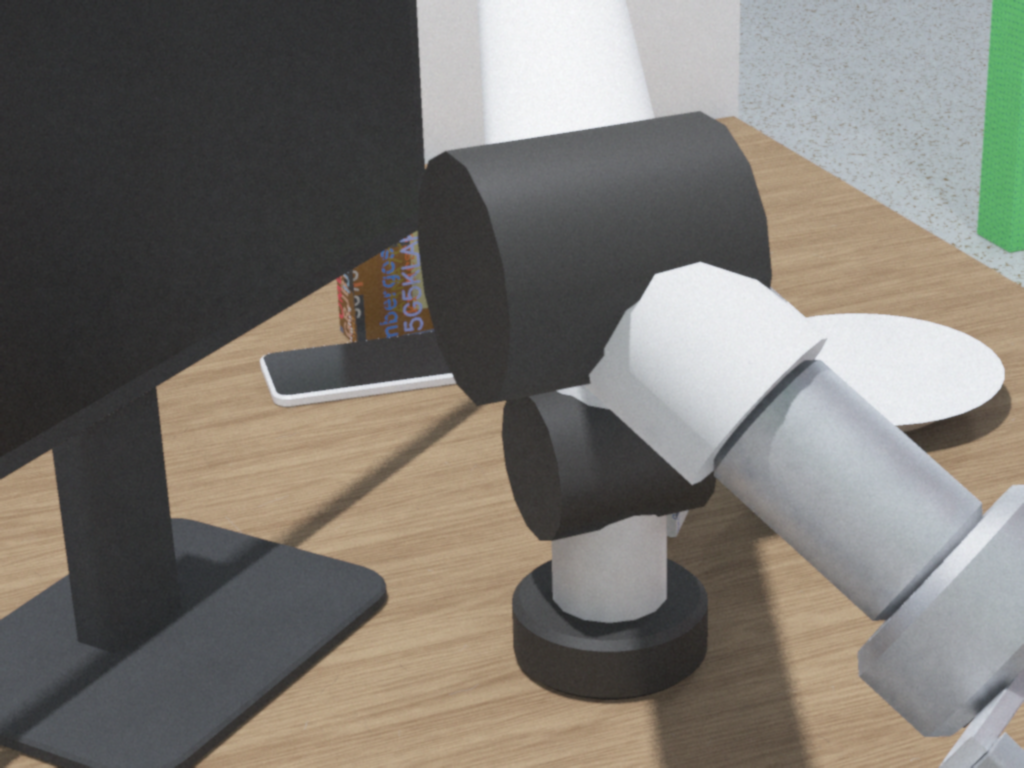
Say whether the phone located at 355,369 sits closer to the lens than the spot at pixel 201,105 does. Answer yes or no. No.
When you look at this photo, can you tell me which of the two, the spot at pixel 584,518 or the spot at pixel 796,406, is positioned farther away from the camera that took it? spot at pixel 584,518
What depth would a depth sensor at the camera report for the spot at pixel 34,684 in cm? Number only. 107.4
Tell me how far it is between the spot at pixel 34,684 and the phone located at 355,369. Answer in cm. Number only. 40.6
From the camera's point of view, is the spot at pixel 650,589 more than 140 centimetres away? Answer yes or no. No.
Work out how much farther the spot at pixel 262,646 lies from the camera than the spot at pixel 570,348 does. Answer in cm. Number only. 49.0
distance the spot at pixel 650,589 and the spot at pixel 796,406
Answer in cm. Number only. 46.9
